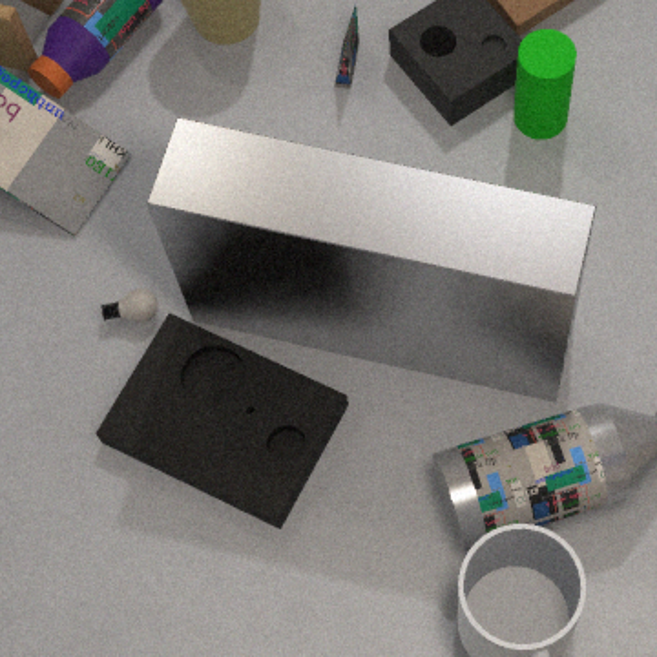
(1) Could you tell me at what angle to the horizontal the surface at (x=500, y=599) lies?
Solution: 0°
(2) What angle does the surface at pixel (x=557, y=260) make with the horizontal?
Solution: 0°
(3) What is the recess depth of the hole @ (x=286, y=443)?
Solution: 1.2 cm
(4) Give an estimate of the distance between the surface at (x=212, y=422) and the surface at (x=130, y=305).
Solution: 10.2 cm
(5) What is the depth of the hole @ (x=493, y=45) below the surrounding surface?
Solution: 0.4 cm
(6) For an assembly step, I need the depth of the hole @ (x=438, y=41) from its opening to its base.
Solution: 3.2 cm
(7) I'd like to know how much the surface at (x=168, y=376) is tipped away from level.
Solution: 0°
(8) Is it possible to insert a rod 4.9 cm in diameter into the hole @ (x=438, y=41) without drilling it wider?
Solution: nope
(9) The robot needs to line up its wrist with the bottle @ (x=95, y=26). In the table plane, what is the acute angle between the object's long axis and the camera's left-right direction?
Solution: 55°
